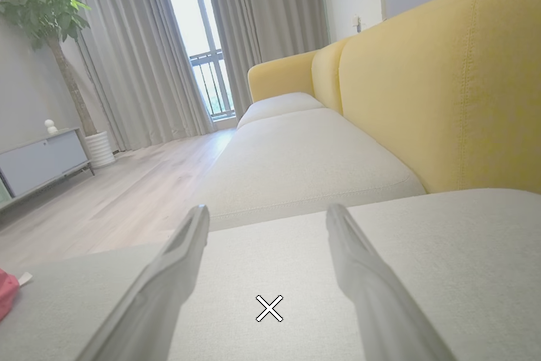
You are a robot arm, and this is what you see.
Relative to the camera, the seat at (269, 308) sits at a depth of 0.29 metres.
